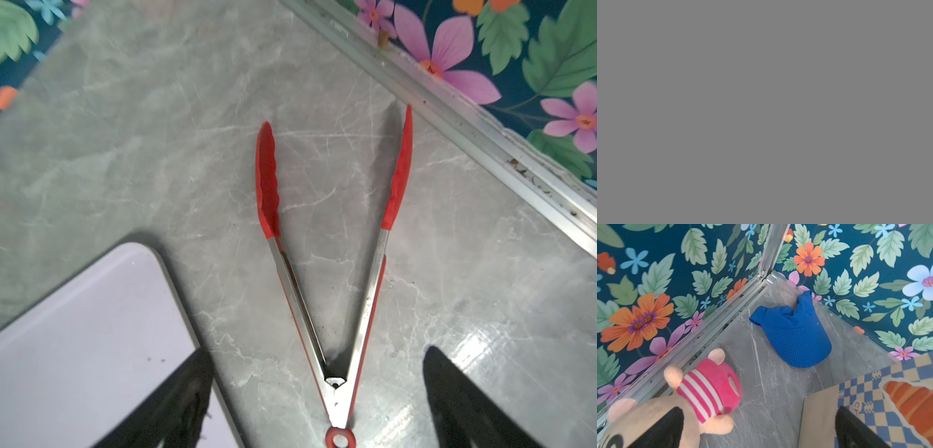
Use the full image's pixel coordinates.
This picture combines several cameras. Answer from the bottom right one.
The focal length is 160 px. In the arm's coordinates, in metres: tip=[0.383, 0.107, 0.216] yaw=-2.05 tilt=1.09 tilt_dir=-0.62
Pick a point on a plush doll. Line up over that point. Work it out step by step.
Plush doll: pixel (710, 390)
Spot straight below the gripper: (731, 431)
Offset right in the image ≈ -0.035 m
Offset up in the image ≈ 0.043 m
Image right, in the arm's axes = (cos(yaw), sin(yaw)) = (cos(-2.05), sin(-2.05)) = (-0.461, -0.887)
Image up, in the arm's axes = (-sin(yaw), cos(yaw)) = (0.887, -0.461)
Move = offset right × image right + offset up × image up = -0.035 × (-0.461, -0.887) + 0.043 × (0.887, -0.461) = (0.054, 0.011) m
Target = tip + move = (0.383, 0.107) + (0.054, 0.011) = (0.437, 0.118) m
Distance to move = √(0.054² + 0.011²) = 0.055 m
Lined up before the move (within 0.02 m)? 0.055 ≥ 0.02, so no
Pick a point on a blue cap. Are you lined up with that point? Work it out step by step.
Blue cap: pixel (797, 335)
Spot straight below the gripper: (731, 431)
Offset right in the image ≈ 0.133 m
Offset up in the image ≈ 0.173 m
Image right, in the arm's axes = (cos(yaw), sin(yaw)) = (cos(-2.05), sin(-2.05)) = (-0.461, -0.887)
Image up, in the arm's axes = (-sin(yaw), cos(yaw)) = (0.887, -0.461)
Move = offset right × image right + offset up × image up = 0.133 × (-0.461, -0.887) + 0.173 × (0.887, -0.461) = (0.092, -0.198) m
Target = tip + move = (0.383, 0.107) + (0.092, -0.198) = (0.475, -0.091) m
Distance to move = √(0.092² + (-0.198)²) = 0.218 m
Lined up (within 0.02 m)? 0.218 ≥ 0.02, so no
